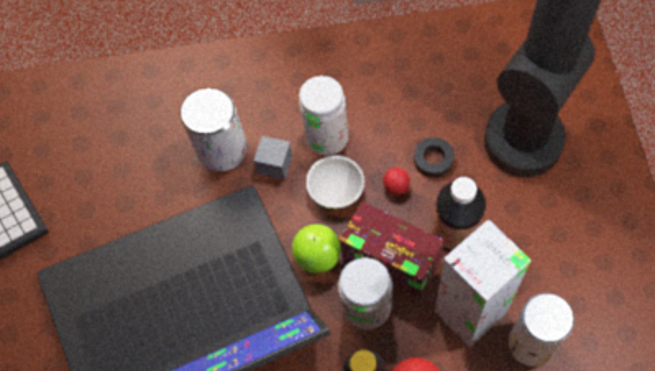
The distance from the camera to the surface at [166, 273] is 1129 millimeters.
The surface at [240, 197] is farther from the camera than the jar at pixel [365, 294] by 180 millimeters.
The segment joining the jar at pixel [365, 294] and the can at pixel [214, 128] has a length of 312 millimeters.
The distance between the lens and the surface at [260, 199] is 1172 millimeters.
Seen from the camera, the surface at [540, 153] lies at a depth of 1149 millimeters.
